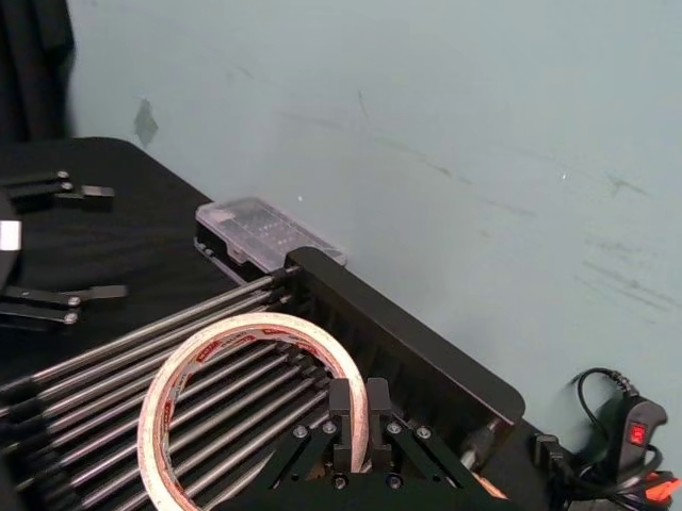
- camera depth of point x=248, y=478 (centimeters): 27.0
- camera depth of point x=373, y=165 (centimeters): 40.8
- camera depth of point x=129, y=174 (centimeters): 62.1
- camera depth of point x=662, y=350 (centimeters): 28.7
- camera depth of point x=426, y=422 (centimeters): 31.1
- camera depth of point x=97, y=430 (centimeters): 27.9
